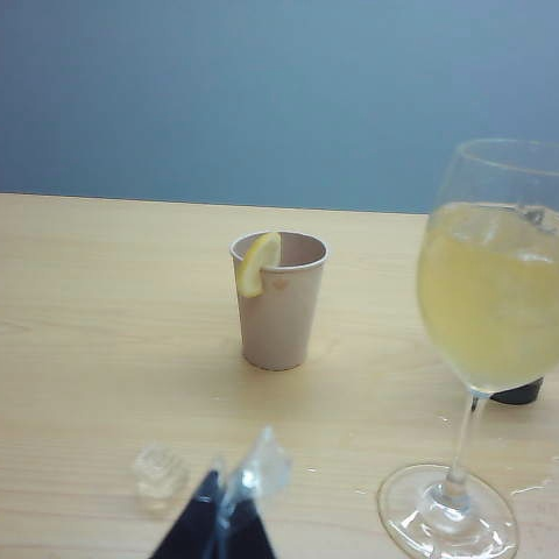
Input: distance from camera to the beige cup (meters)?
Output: 0.387 metres
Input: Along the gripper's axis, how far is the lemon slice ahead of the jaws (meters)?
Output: 0.259 metres
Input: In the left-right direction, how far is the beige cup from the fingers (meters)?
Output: Right: 0.006 metres
